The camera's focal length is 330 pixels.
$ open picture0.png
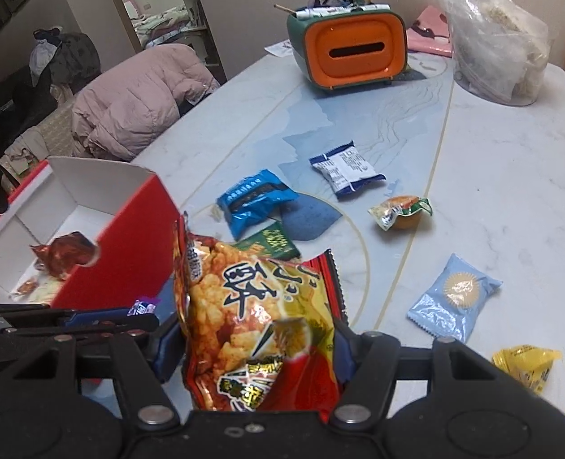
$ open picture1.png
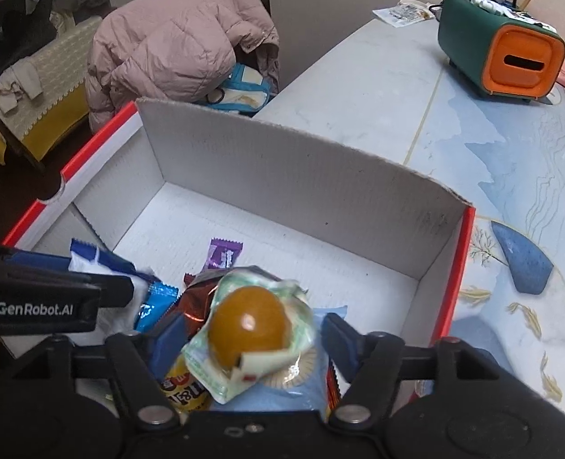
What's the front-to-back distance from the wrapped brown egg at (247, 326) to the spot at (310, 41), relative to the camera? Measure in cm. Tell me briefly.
About 93.6 centimetres.
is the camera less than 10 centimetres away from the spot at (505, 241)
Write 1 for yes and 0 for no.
0
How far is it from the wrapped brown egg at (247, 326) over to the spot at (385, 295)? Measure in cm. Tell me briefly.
About 17.0 centimetres, straight-line.
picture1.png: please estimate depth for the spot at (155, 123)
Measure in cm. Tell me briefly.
Close to 26.9 centimetres.
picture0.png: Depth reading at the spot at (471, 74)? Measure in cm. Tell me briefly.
About 48.0 centimetres.
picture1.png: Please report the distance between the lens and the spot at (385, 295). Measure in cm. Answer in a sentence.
I'd say 26.4 centimetres.
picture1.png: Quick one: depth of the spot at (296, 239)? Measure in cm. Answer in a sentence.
It's 29.6 centimetres away.
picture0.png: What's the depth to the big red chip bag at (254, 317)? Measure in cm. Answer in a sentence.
I'd say 10.5 centimetres.
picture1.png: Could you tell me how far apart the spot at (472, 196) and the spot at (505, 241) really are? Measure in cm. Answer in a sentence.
My estimate is 6.2 centimetres.
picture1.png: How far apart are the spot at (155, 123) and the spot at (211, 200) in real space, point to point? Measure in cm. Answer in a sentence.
It comes to 9.3 centimetres.
